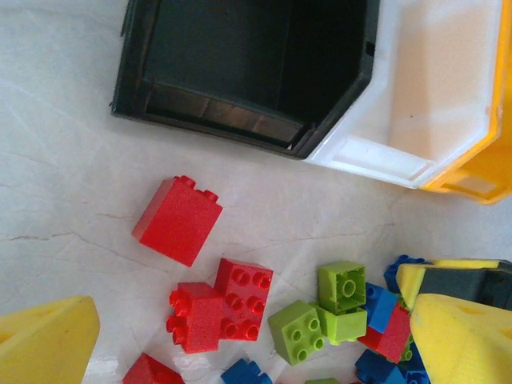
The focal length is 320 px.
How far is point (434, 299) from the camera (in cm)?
8.4
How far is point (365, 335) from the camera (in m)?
0.24
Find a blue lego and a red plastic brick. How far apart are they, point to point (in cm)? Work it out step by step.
Blue lego: pixel (381, 302), depth: about 24.5 cm
Red plastic brick: pixel (174, 226), depth: about 16.8 cm
Offset in the image plane: about 15.8 cm
Depth offset = 24.5 - 16.8 = 7.7 cm
Distance = sqrt(offset in the image plane^2 + depth offset^2) = sqrt(15.8^2 + 7.7^2) = 17.6 cm
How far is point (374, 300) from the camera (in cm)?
24.7
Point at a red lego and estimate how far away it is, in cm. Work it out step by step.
Pixel: (194, 323)
Opposite edges: (190, 353), (198, 282)
Span in the image = sqrt((198 - 190)^2 + (353 - 282)^2) = 71 px
Real span: about 4.1 cm
Depth = focal length * real span / span in the image = 320 * 4.1 / 71 = 18.5 cm
